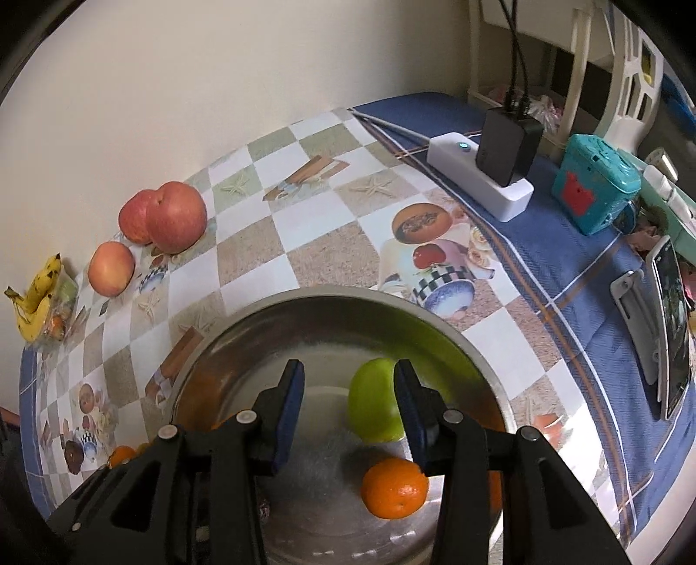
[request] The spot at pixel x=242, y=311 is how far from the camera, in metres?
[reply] about 0.174 metres
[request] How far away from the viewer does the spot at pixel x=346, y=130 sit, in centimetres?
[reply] about 29.9 centimetres
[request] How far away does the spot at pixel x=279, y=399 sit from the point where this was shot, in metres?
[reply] about 0.088 metres
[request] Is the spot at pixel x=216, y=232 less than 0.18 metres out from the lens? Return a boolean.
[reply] false
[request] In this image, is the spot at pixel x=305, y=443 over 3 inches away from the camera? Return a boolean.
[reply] true
